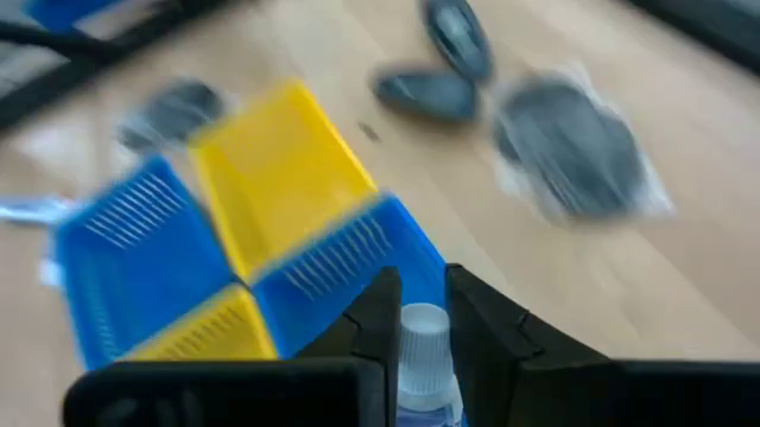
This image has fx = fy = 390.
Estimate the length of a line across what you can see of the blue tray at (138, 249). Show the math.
Physical size ≈ 11.6 cm
Edges: (69, 302), (201, 213)
Size in the image = √((201 - 69)² + (302 - 213)²) = 159 px
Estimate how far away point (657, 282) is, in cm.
25.2
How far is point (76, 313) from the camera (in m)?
0.281
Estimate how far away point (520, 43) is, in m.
0.380
